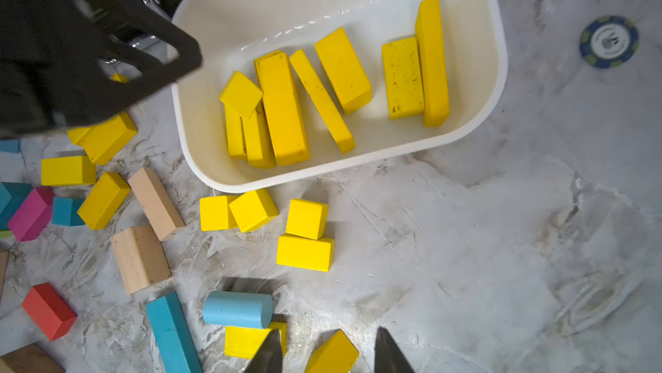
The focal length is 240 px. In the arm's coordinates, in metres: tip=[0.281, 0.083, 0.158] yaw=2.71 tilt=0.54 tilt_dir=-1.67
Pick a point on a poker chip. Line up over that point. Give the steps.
Poker chip: pixel (609, 41)
Spot straight below the gripper: (359, 266)
Error right in the image ≈ 0.207 m
Error up in the image ≈ 0.182 m
Image right, in the arm's axes = (cos(yaw), sin(yaw)) = (cos(2.71), sin(2.71)) = (-0.908, 0.418)
Image up, in the arm's axes = (-sin(yaw), cos(yaw)) = (-0.418, -0.908)
Move = error right * image right + error up * image up = 0.207 * (-0.908, 0.418) + 0.182 * (-0.418, -0.908) = (-0.264, -0.079) m
New position = tip + move = (0.281, 0.083) + (-0.264, -0.079) = (0.017, 0.004) m
Length of the move = sqrt((-0.264)^2 + (-0.079)^2) = 0.276 m
Already lined up (within 0.02 m)? 0.276 >= 0.02, so no
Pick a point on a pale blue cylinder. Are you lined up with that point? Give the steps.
Pale blue cylinder: pixel (238, 308)
Spot straight below the gripper: (359, 266)
Error right in the image ≈ -0.112 m
Error up in the image ≈ -0.037 m
Image right, in the arm's axes = (cos(yaw), sin(yaw)) = (cos(2.71), sin(2.71)) = (-0.908, 0.418)
Image up, in the arm's axes = (-sin(yaw), cos(yaw)) = (-0.418, -0.908)
Move = error right * image right + error up * image up = -0.112 * (-0.908, 0.418) + (-0.037) * (-0.418, -0.908) = (0.117, -0.013) m
New position = tip + move = (0.281, 0.083) + (0.117, -0.013) = (0.398, 0.070) m
Length of the move = sqrt(0.117^2 + (-0.013)^2) = 0.118 m
Lined up (within 0.02 m)? 0.118 >= 0.02, so no
